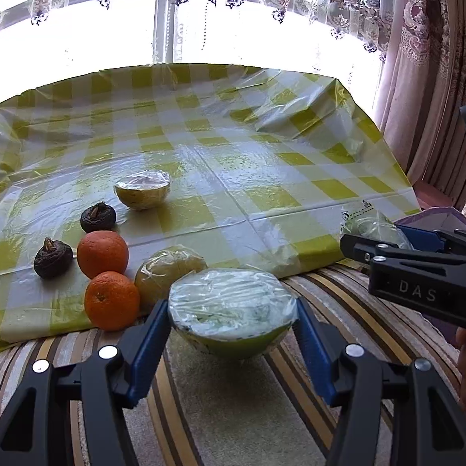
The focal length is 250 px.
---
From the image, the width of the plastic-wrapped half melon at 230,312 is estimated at 2 inches.
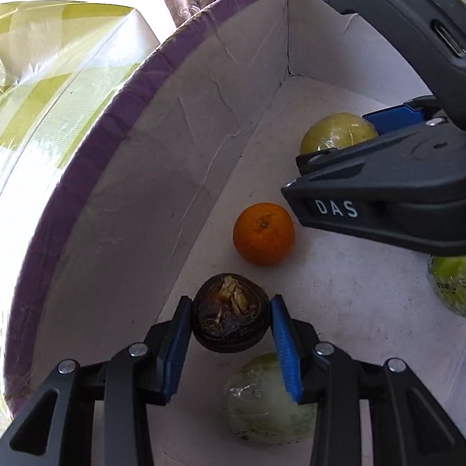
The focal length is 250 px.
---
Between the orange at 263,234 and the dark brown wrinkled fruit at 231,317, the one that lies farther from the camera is the orange.
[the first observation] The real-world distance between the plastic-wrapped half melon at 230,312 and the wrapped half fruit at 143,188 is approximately 7 inches.
